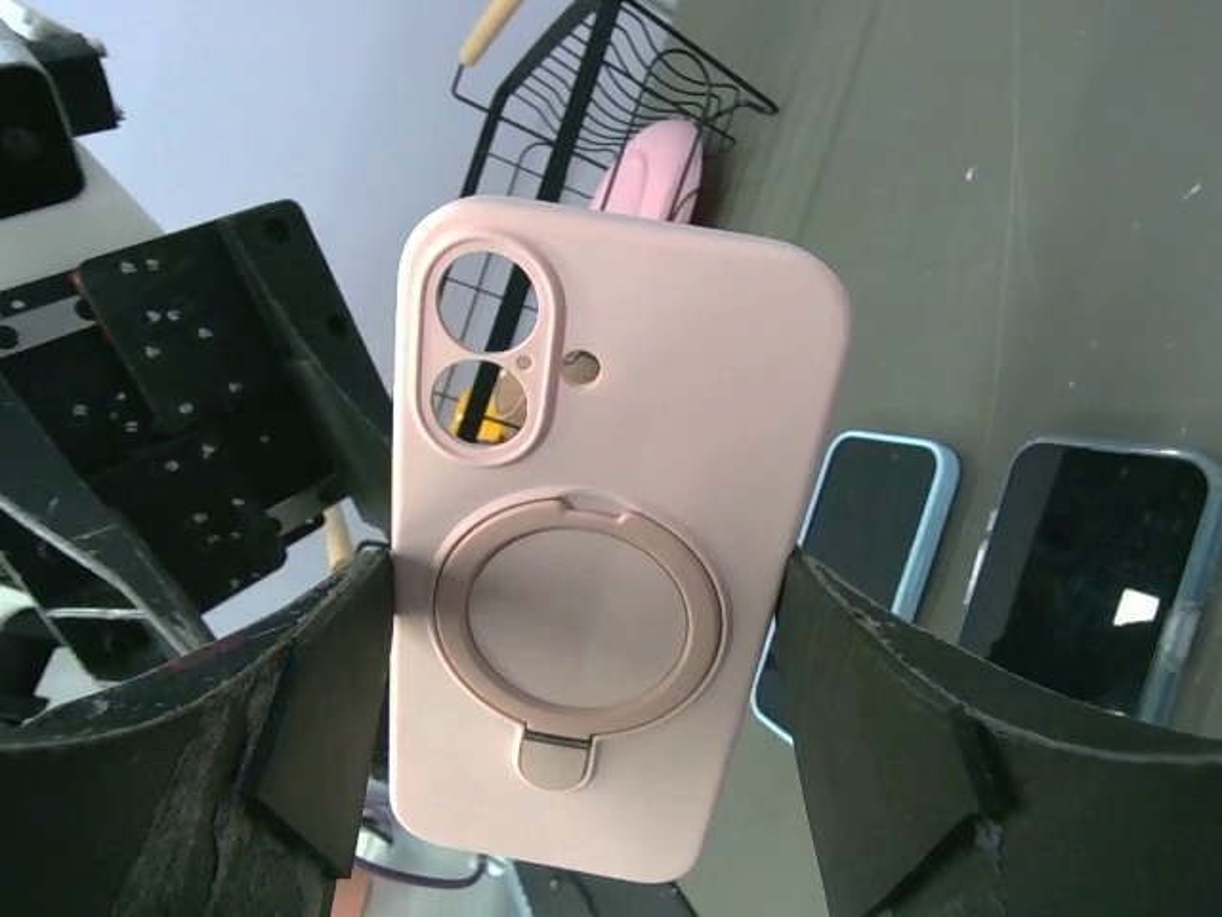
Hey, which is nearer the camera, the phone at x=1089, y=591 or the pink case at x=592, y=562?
The pink case.

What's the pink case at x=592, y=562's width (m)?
Roughly 0.071 m.

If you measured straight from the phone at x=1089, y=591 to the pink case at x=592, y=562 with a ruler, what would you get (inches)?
Roughly 8.0 in.

